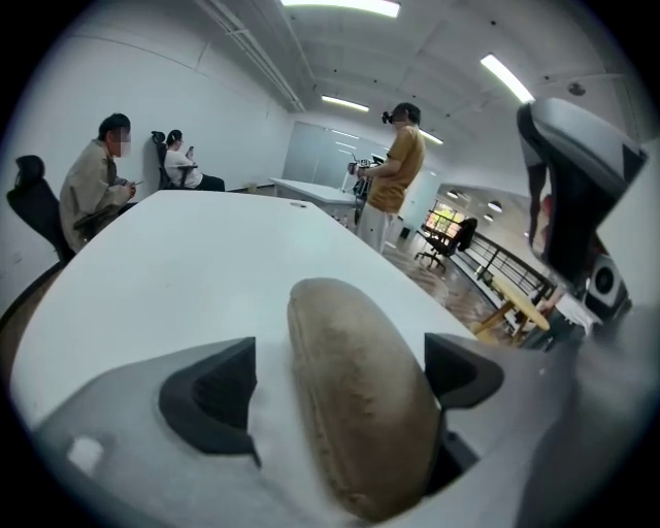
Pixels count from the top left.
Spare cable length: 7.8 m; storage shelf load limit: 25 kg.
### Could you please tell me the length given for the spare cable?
7.8 m

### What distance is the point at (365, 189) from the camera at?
1.34 meters

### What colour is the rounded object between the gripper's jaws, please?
The rounded object is brown.

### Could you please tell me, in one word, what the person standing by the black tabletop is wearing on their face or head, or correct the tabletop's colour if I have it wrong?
White

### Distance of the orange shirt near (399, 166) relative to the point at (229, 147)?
3.22 meters

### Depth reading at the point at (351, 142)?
3.96 meters

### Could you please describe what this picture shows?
A fisheye view from a gripper shows its jaws around a brown, rounded object at a white table, with a few people in a bright office-like room beyond.

